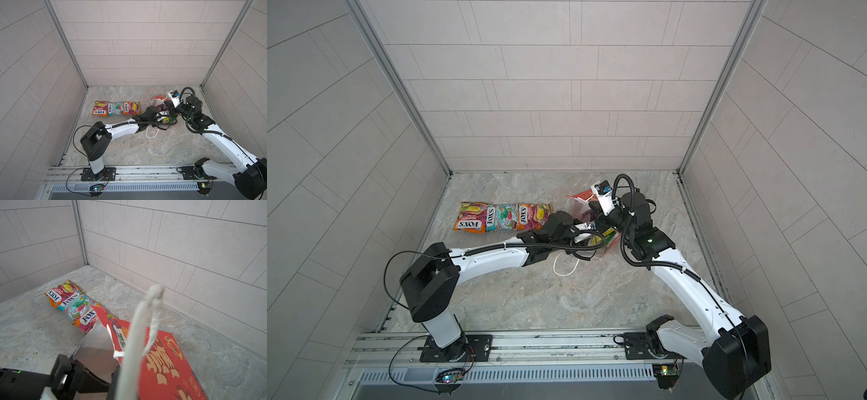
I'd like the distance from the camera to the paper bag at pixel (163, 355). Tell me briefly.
I'd estimate 19.7 centimeters.
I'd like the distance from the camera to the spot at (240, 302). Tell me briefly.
I'd estimate 41.9 centimeters.
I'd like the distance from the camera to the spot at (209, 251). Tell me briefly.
I'd estimate 40.4 centimeters.
